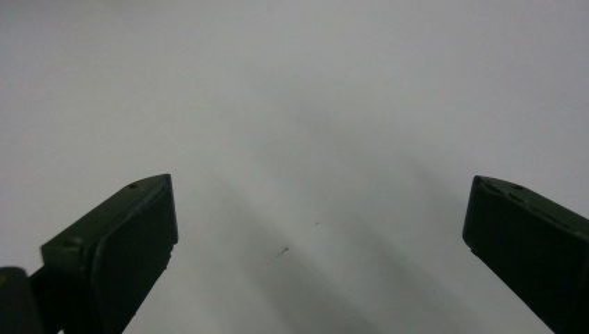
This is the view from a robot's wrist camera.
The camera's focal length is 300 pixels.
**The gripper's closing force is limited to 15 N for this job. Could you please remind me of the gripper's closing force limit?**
15 N.

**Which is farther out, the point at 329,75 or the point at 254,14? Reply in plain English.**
The more distant is the point at 254,14.

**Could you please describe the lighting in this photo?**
The lighting is rather dim, with soft, blurry shadows.

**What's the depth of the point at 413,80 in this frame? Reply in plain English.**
It's about 16.0 centimetres away.

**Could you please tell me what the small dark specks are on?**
The pale, plain surface.

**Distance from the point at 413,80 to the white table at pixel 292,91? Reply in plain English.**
Straight line: 6.5 centimetres.

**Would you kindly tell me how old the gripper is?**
The photo can't show its age.

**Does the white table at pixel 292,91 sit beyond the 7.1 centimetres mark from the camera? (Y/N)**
Y

